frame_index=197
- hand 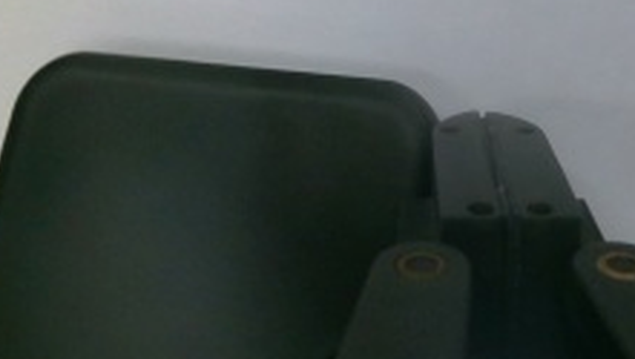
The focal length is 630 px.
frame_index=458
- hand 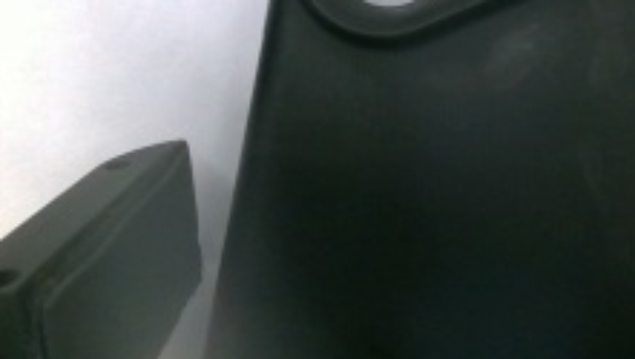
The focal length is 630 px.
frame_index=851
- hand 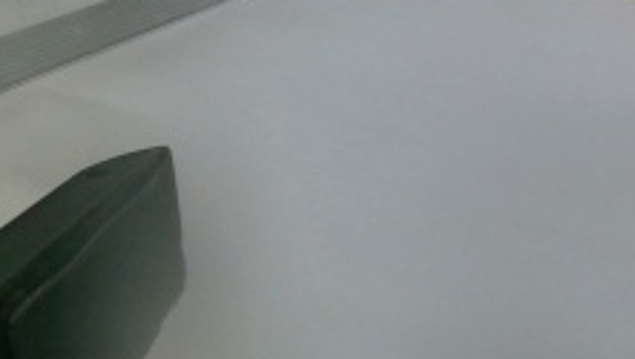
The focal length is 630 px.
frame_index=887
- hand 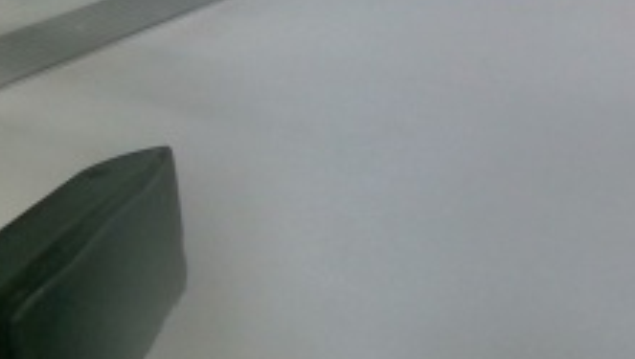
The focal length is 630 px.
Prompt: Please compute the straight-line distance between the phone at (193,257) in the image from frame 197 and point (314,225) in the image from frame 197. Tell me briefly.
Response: Approximately 24 mm.

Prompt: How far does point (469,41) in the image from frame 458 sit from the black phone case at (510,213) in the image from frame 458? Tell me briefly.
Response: Somewhere around 23 mm.

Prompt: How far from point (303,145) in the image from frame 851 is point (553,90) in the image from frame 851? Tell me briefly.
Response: approx 131 mm

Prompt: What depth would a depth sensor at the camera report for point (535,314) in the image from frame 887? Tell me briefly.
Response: 191 mm or so.

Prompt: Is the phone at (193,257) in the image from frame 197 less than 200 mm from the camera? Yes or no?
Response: Yes

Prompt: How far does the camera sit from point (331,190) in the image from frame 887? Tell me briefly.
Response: Approximately 265 mm.

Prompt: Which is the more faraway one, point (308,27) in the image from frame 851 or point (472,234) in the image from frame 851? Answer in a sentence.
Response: Point (308,27) in the image from frame 851 is further.

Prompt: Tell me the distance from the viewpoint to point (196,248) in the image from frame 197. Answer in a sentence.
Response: I'd say 111 mm.

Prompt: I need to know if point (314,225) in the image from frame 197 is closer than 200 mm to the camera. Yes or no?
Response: Yes

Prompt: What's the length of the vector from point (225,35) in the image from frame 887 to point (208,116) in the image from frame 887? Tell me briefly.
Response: Around 115 mm.

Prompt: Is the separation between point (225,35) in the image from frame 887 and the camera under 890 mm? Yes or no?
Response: Yes

